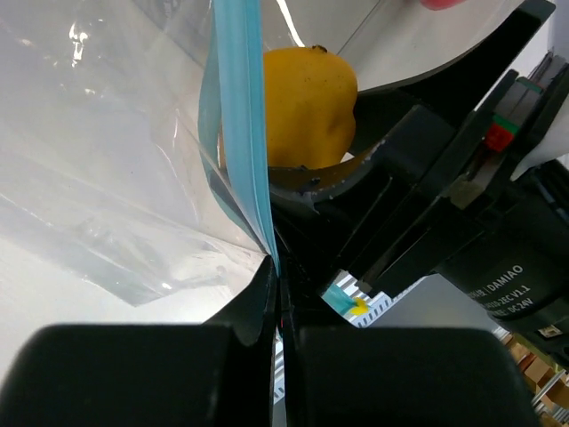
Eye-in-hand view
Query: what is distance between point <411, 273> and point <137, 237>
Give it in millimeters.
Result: 252 millimetres
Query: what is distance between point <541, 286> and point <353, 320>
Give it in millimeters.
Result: 440 millimetres
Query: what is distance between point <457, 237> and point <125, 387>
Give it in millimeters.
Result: 108 millimetres
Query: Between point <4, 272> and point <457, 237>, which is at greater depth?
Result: Point <4, 272>
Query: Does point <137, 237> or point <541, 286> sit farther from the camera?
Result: Point <137, 237>
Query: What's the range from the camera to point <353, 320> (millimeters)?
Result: 533 millimetres
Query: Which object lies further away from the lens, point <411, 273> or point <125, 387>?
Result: Point <411, 273>
